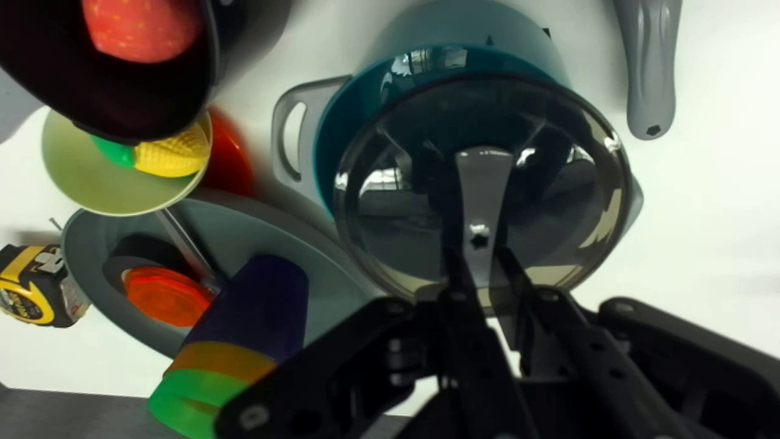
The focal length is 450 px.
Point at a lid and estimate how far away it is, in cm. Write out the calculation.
Location: (491, 151)
Edge pixels: (334, 192), (630, 174)
Size in pixels = √((630 - 334)² + (192 - 174)²) = 297 px
Physical size ≈ 10.9 cm
Depth = focal length · physical size / size in pixels = 450 · 10.9 / 297 = 16.5 cm
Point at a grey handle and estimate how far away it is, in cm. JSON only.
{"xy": [312, 93], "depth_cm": 16.4}
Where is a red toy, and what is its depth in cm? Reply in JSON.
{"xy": [144, 31], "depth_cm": 19.1}
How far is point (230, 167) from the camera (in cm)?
28.1
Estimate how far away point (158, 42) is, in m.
0.197
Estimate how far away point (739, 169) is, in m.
0.242
